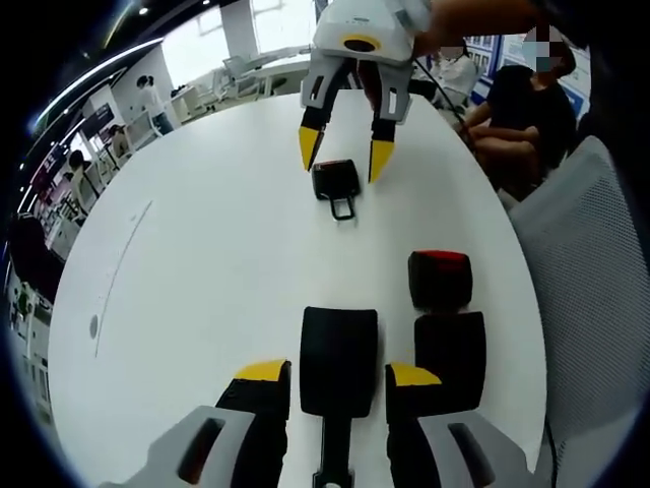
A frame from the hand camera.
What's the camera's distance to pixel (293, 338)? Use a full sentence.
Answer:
In this image, the depth of pixel (293, 338) is roughly 16 cm.
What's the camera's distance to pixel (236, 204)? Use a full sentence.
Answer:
In this image, the depth of pixel (236, 204) is roughly 24 cm.
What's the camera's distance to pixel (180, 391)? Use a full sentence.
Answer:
In this image, the depth of pixel (180, 391) is roughly 13 cm.
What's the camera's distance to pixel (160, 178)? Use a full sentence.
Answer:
In this image, the depth of pixel (160, 178) is roughly 31 cm.
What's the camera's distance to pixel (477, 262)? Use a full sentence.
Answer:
In this image, the depth of pixel (477, 262) is roughly 18 cm.
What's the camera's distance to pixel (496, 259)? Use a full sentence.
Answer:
In this image, the depth of pixel (496, 259) is roughly 18 cm.
